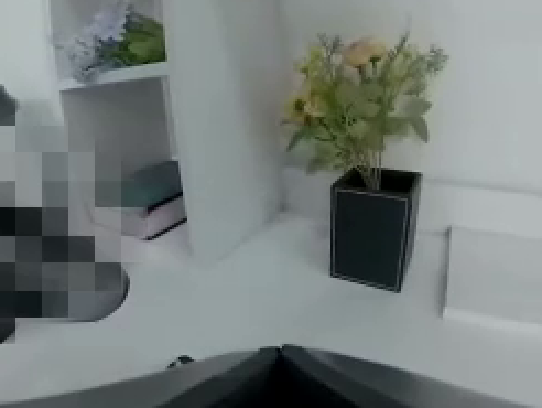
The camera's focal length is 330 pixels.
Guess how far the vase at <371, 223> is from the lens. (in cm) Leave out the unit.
34.8
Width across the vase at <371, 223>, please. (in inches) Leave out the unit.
3.6
